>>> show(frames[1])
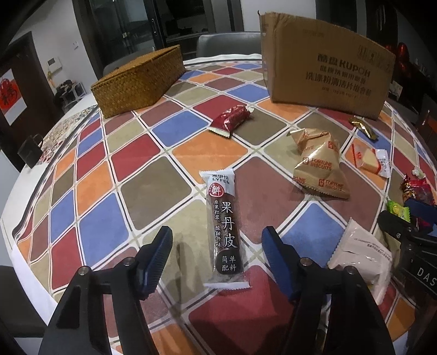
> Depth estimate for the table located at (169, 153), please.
0.196 m
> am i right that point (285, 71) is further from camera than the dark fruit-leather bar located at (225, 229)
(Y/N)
Y
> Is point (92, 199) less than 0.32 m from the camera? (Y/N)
Y
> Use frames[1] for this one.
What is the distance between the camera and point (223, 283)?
0.102 m
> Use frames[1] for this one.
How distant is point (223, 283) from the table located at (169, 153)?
0.155 m
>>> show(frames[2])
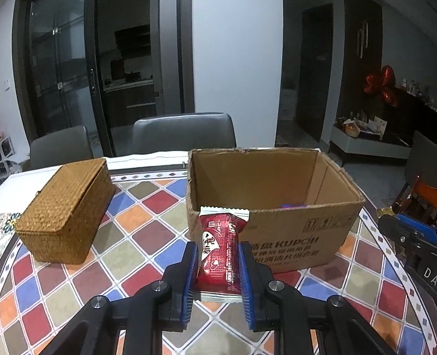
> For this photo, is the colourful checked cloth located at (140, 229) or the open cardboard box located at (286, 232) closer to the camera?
the open cardboard box
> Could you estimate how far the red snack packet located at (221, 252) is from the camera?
0.108 m
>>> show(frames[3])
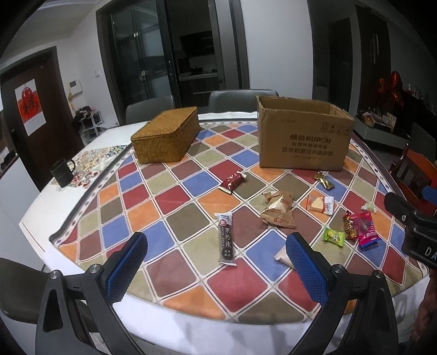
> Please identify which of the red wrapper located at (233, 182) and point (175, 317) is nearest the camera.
point (175, 317)
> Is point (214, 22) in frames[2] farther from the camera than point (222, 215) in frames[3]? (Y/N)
Y
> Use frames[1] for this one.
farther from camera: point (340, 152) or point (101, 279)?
point (340, 152)
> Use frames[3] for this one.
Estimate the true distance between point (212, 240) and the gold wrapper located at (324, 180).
0.286 m
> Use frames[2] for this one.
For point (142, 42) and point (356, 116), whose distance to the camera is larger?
point (142, 42)
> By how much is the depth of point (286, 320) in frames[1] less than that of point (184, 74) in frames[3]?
3.108 m
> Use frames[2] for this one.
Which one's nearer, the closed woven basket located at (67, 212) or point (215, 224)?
point (215, 224)
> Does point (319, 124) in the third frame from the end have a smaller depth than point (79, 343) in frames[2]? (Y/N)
N
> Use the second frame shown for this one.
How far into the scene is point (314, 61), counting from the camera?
2.569 m
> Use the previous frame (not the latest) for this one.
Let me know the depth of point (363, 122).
2.018 m
